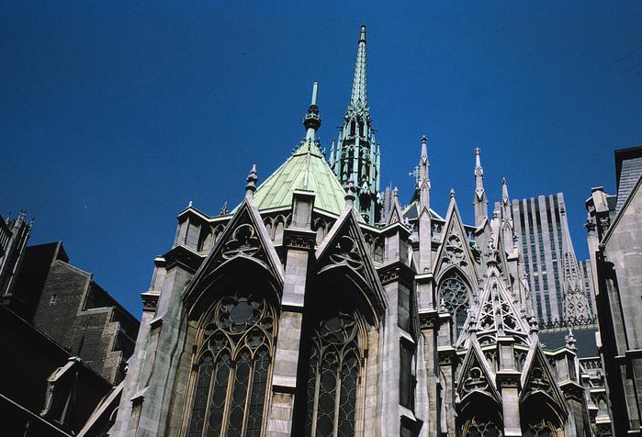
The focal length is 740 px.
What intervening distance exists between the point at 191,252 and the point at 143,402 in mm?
4356

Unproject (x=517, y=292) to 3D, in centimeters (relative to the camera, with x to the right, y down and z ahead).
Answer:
(1053, 396, 3948)

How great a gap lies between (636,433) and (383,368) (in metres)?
6.33

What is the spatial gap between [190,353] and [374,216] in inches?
841

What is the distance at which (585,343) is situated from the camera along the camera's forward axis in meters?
48.9

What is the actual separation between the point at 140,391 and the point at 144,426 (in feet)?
3.12

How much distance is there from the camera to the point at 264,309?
63.6ft

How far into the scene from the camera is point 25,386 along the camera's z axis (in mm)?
27488

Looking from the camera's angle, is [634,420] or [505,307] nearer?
[634,420]

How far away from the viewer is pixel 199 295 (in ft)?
65.3

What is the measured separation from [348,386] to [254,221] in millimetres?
5096

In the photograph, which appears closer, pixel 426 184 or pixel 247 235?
pixel 247 235

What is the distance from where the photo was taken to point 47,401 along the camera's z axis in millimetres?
28156

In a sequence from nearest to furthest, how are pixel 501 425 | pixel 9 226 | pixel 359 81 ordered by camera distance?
pixel 501 425 → pixel 9 226 → pixel 359 81

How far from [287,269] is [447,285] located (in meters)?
22.7

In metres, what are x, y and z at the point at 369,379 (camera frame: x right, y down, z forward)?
(1.21, 4.02, 18.40)

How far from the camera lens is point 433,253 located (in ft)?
133

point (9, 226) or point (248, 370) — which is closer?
point (248, 370)

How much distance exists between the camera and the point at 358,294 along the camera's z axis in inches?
768

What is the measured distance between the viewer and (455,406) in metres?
25.9

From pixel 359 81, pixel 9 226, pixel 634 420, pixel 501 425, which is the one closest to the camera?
pixel 634 420

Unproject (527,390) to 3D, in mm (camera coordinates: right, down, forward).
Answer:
(7466, 6222, 26571)

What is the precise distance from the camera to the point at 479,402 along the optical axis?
26754 mm
